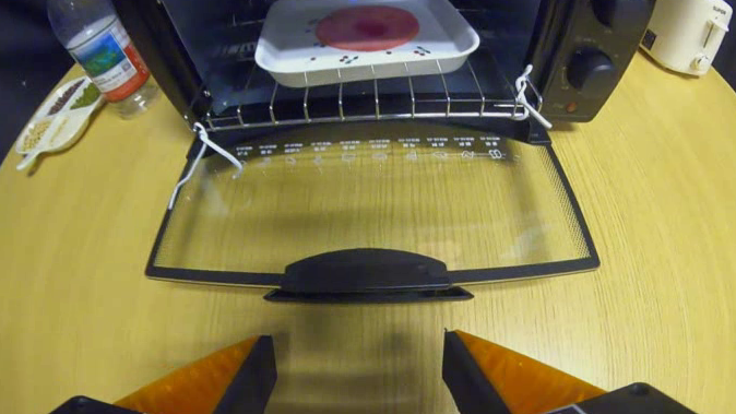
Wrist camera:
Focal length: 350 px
Query: What's the distance from my viewpoint to the black toaster oven located at x=600, y=43 in centimeters? Answer in a sentence.
Result: The black toaster oven located at x=600, y=43 sits 16.5 centimetres from the camera.
Query: What's the distance from my viewpoint to the surface at x=104, y=294 in centimeters? Answer in a sentence.
Result: The surface at x=104, y=294 sits 18.5 centimetres from the camera.
Query: What's the distance from my viewpoint to the surface at x=141, y=106 in centimeters? Answer in a sentence.
Result: The surface at x=141, y=106 sits 27.7 centimetres from the camera.
Query: What's the distance from my viewpoint to the surface at x=166, y=338 in centimeters? Answer in a sentence.
Result: The surface at x=166, y=338 sits 17.1 centimetres from the camera.
